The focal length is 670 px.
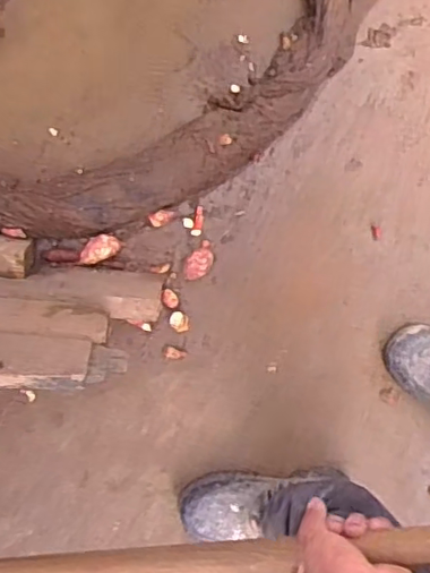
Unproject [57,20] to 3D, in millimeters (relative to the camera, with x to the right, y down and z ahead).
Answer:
(-275, -462, 1146)

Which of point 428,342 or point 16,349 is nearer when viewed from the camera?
point 16,349

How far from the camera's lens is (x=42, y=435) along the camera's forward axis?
1.127 metres

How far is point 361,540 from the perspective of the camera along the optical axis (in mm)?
613

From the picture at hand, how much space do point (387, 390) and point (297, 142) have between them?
1.480 ft

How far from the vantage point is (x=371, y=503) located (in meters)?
1.048

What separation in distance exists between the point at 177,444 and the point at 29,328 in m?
0.350

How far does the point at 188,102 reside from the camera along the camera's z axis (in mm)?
1172

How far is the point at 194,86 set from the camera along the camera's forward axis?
116.7 centimetres

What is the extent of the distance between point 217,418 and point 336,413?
0.203 metres

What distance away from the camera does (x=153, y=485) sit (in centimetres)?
114.9

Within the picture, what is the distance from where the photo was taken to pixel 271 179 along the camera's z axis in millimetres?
1159

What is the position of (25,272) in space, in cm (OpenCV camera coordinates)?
(-30.5, -2.3, 106.9)

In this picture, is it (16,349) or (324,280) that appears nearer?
(16,349)

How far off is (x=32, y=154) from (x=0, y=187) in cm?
9.1

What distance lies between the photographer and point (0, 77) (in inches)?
44.11

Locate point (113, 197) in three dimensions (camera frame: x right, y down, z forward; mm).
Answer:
(-164, -143, 1073)

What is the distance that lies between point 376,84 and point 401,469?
2.186ft

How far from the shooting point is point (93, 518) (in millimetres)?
1141

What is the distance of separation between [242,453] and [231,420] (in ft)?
0.192
